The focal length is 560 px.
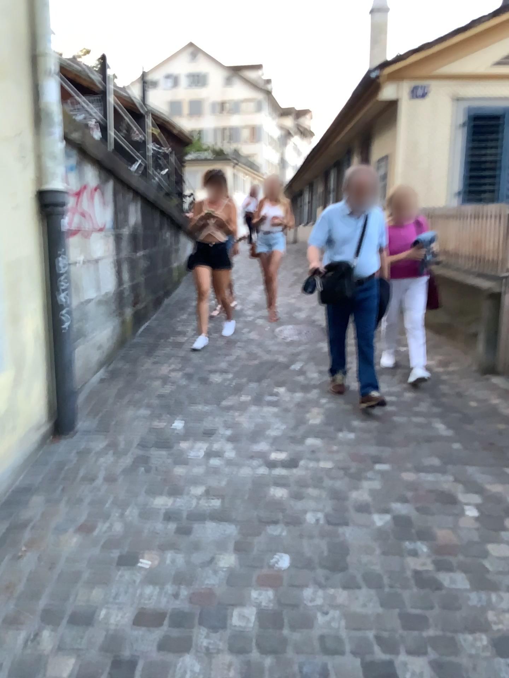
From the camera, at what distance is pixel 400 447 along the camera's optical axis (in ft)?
10.5

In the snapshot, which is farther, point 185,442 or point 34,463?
point 185,442

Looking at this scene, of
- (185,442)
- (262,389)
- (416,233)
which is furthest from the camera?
(416,233)

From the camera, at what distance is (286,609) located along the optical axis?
1.89m

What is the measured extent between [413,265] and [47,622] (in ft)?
11.7

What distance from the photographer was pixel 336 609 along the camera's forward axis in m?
1.91

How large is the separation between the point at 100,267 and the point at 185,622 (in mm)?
2995

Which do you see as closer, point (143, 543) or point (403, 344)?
point (143, 543)

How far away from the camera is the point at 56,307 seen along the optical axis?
3.14 meters

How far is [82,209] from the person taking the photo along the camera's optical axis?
383cm

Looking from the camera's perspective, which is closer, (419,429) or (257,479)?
(257,479)

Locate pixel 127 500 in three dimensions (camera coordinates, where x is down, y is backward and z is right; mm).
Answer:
(756, -2512, -564)

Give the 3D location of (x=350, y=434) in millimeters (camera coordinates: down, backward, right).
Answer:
(610, -3334, 572)

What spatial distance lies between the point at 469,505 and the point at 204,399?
182cm

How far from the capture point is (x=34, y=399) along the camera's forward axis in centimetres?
290

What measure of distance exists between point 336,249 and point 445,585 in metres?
2.26

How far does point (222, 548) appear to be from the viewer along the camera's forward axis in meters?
2.21

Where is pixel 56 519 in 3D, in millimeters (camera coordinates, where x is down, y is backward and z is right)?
(787, -2357, -829)

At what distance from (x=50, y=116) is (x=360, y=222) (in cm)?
200

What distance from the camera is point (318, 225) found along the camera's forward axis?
3.89 meters

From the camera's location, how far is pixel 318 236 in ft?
12.7

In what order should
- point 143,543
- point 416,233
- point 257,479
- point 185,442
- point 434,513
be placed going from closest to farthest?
point 143,543
point 434,513
point 257,479
point 185,442
point 416,233

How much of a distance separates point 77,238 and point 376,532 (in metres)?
2.62
